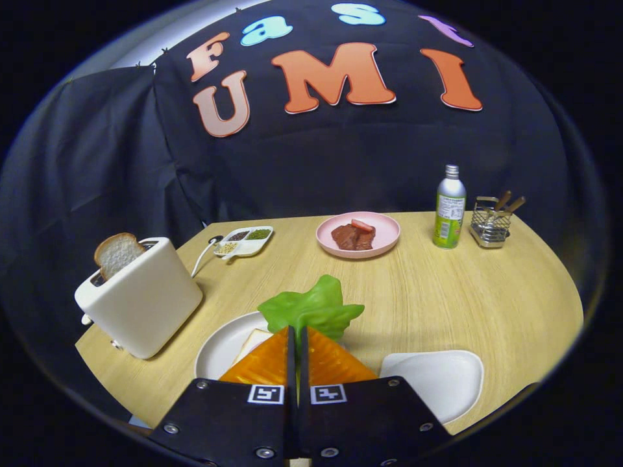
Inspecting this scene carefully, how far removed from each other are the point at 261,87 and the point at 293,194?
511mm

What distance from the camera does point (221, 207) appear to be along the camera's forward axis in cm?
101.6

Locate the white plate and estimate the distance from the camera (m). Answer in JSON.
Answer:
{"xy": [222, 340], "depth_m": 0.253}

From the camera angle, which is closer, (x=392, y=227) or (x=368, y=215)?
(x=392, y=227)

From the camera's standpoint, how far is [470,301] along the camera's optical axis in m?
0.264

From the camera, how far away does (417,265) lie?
0.388 m

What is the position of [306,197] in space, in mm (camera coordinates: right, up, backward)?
(-18, 157, -796)

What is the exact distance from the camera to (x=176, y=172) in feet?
2.975

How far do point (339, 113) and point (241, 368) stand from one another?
2.409ft

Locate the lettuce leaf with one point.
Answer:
(314,308)

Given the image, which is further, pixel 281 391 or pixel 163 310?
pixel 163 310

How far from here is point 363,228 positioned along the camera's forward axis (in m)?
0.507

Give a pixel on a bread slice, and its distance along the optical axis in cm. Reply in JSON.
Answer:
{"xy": [253, 341], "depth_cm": 24.7}

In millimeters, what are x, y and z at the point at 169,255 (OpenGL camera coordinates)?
(-236, -40, -298)

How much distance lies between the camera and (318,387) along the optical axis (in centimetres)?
6.2

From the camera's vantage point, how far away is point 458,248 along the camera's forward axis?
40.4 centimetres

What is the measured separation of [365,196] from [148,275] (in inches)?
26.37

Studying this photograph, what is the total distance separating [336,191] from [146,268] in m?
0.640

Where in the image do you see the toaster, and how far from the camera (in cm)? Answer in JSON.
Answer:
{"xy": [141, 296], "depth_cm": 23.2}

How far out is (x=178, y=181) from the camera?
3.048ft
